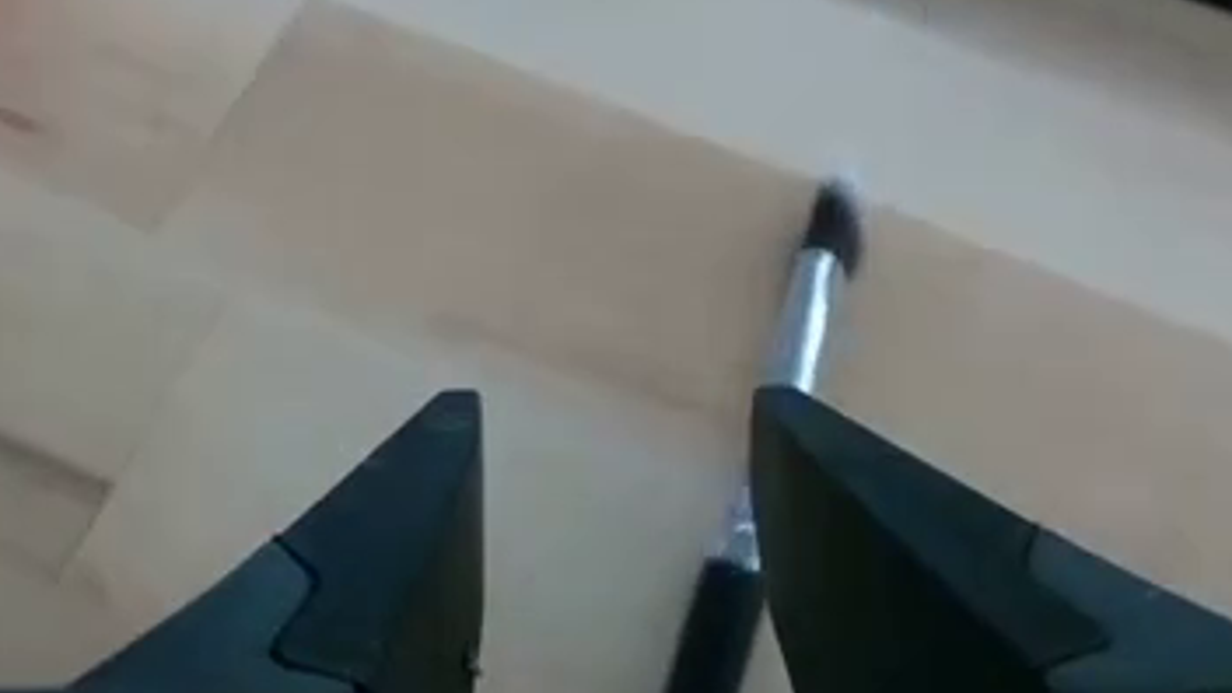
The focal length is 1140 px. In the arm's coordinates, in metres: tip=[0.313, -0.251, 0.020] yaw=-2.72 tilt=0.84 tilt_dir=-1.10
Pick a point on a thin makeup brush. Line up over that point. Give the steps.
Thin makeup brush: at (806, 320)
Going straight down, the gripper lands at: (629, 520)
Gap right in the picture ~ 0.024 m
Gap up in the picture ~ 0.026 m
Picture right, in the arm's axes = (cos(yaw), sin(yaw)) = (cos(-2.72), sin(-2.72)) = (-0.912, -0.409)
Picture up, in the arm's axes = (-sin(yaw), cos(yaw)) = (0.409, -0.912)
Move = gap right * picture right + gap up * picture up = 0.024 * (-0.912, -0.409) + 0.026 * (0.409, -0.912) = (-0.011, -0.034) m
Target = tip + move = (0.313, -0.251) + (-0.011, -0.034) = (0.302, -0.285) m
Length of the move = sqrt((-0.011)**2 + (-0.034)**2) = 0.036 m
Lined up to begin with (within 0.02 m)? 0.036 >= 0.02, so no
